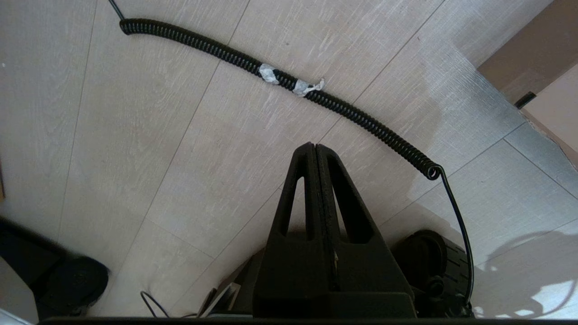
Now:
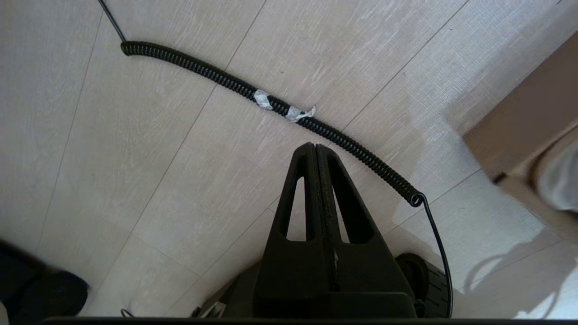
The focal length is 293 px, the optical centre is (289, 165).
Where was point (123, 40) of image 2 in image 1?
[122, 18]
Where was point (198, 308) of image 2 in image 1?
[214, 289]
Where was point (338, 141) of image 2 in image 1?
[349, 114]
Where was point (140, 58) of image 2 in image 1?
[140, 37]
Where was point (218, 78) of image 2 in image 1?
[221, 54]
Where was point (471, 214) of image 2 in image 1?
[492, 187]
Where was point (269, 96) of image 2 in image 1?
[275, 70]
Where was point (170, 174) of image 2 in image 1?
[178, 157]
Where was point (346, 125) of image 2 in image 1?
[357, 98]
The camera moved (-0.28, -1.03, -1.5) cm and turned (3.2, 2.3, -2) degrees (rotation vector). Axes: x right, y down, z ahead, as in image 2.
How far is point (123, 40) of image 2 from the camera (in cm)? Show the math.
In image 1: (122, 18)
Lens distortion: small
With the camera's turn undone = (122, 18) rotated by (-3.2, -2.3, 2) degrees = (116, 29)
Parallax in y = 29 - 40 = -11 px
Pixels from centre = 29 - 165 = -136 px
Depth = (focal length * move down - pixels from centre * move ahead) / parallax = (293 * (-1.03) - (-136) * (-1.5)) / (-11) = (-301.79 - 204) / (-11) = -505.79 / (-11) = 46.0 cm
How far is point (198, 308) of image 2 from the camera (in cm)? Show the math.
In image 1: (214, 289)
Lens distortion: small
With the camera's turn undone = (214, 289) rotated by (-3.2, -2.3, 2) degrees = (194, 307)
Parallax in x = 194 - 198 = -4 px, too small to triangulate
Estimated depth ≈ 80.2 cm
